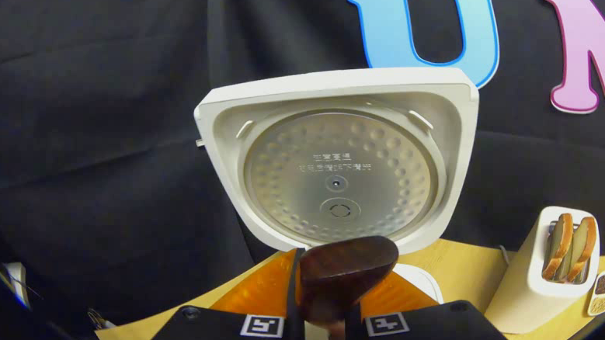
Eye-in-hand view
which one is more distant the surface at column 500, row 88 or the surface at column 303, row 36
Options: the surface at column 500, row 88 | the surface at column 303, row 36
the surface at column 303, row 36
Estimate, in the real 3D scene, the distance from the surface at column 476, row 74 to the surface at column 133, row 148.
Options: 127 cm | 90 cm
90 cm
I want to know how far the surface at column 127, row 136 is from the camera.
Options: 91 cm | 61 cm
61 cm
